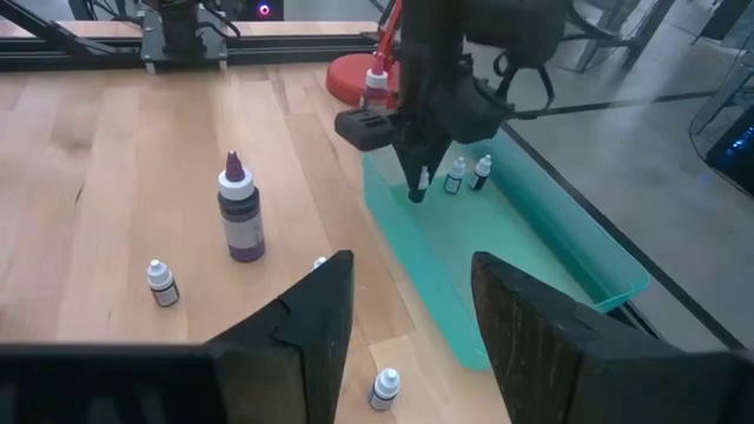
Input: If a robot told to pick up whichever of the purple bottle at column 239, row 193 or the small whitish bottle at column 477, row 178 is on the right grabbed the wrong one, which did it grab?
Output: the purple bottle
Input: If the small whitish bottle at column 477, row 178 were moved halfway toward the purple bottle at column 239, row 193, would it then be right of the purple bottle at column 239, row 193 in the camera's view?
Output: yes
